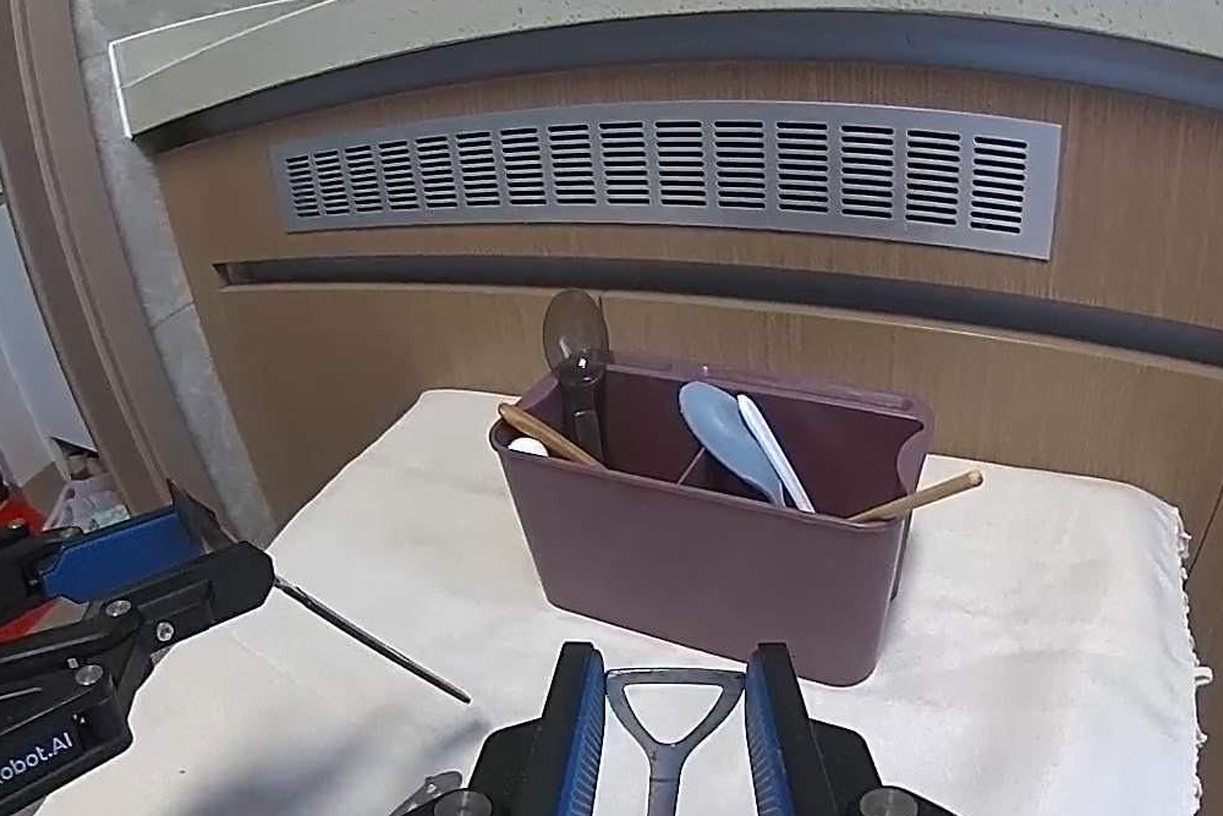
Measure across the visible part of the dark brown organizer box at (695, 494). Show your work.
Actual span ≈ 13.4 cm
Opposite edges: (661, 638), (726, 369)
Span in the image = sqrt((726 - 661)^2 + (638 - 369)^2) = 277 px
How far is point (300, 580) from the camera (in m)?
0.422
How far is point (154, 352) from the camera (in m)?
0.640
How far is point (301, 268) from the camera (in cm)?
61.2
